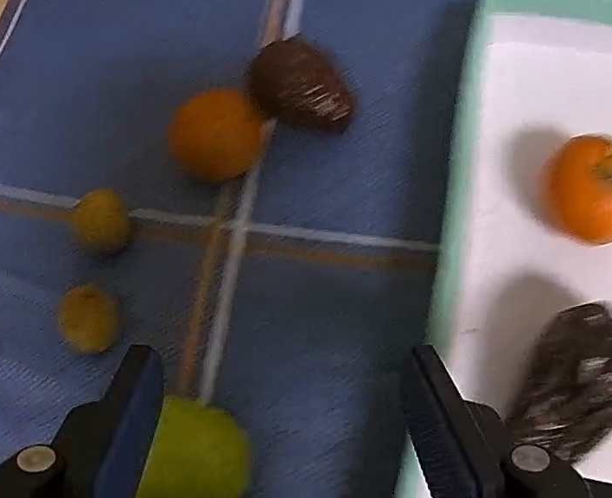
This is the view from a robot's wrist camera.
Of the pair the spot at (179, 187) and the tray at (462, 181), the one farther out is the spot at (179, 187).
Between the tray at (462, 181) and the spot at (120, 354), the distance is 13.8 cm.
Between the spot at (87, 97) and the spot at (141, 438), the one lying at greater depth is the spot at (87, 97).
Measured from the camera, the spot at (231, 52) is 23.0 cm away.
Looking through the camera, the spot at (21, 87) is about 26.1 cm away.
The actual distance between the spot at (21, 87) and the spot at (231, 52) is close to 13.2 cm.
